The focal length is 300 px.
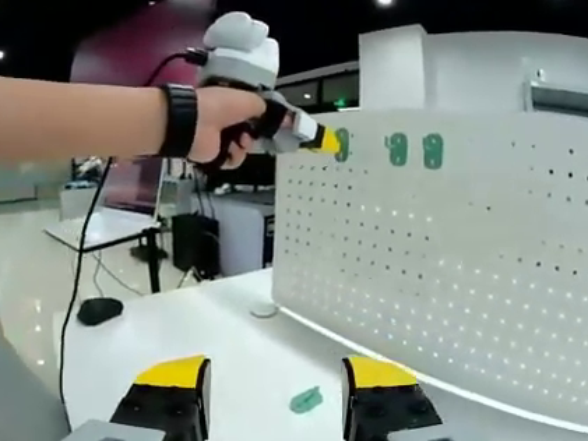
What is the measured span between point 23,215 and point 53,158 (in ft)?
19.843

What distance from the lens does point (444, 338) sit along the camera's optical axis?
13.34 inches

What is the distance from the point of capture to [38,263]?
2375mm

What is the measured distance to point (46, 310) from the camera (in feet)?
5.208

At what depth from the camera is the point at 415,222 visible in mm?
365

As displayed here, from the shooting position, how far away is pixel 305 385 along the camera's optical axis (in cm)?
35.7

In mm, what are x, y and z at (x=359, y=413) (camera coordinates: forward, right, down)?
(70, 20, 55)

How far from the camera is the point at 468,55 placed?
2.139 m

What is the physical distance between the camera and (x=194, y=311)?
0.540 metres

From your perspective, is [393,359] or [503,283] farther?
[393,359]

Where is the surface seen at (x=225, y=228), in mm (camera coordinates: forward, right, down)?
(2621, -617, 70)

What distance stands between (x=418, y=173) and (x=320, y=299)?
0.269m

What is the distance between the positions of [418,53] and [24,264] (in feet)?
15.377

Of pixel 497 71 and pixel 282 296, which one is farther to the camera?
pixel 497 71

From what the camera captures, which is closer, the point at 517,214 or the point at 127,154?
the point at 127,154

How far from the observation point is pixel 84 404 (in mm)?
243

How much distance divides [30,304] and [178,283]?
4.581 ft

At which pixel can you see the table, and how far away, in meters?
(243,338), 0.465 meters
